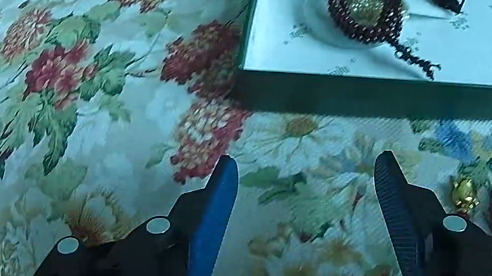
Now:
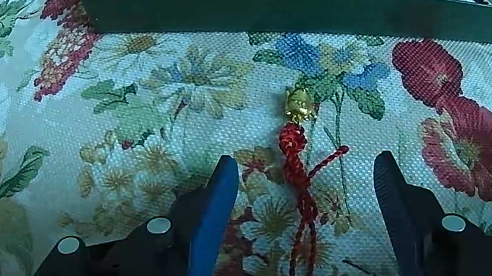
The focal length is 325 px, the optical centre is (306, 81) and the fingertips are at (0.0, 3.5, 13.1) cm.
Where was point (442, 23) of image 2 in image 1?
out of view
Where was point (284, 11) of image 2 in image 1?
[446, 104]
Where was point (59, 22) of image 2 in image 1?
[189, 89]
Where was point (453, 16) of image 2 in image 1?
out of view
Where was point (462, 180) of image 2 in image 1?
out of view
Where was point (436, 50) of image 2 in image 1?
out of view
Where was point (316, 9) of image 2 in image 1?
[473, 104]
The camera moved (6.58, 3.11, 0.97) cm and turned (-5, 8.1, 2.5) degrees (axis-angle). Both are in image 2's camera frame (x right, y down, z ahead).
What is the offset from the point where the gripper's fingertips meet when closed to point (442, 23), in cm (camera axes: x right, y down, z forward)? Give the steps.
Match in image 1: out of view, so can't triangulate
Estimated depth ≈ 18.2 cm
Right of the camera ≈ 8.2 cm
Down from the camera ≈ -3.5 cm
Offset = (right, down, depth) - fingertips = (8.2, -3.5, 18.2) - (0.0, 3.5, 13.1) = (8.2, -7.0, 5.1) cm
Between the fingers? no
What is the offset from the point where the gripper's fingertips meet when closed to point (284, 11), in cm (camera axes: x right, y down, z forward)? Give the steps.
Match in image 1: (446, 104)
Lens distortion: too large to triangulate
Estimated depth ≈ 16.6 cm
Right of the camera = (x - centre x) · depth / focal length = (284 - 306) · 16.6 / 325 = -1.1 cm
Down from the camera = (y - centre y) · depth / focal length = (11 - 81) · 16.6 / 325 = -3.6 cm
Offset = (right, down, depth) - fingertips = (-1.1, -3.6, 16.6) - (0.0, 3.5, 13.1) = (-1.1, -7.1, 3.5) cm
Between the fingers? no
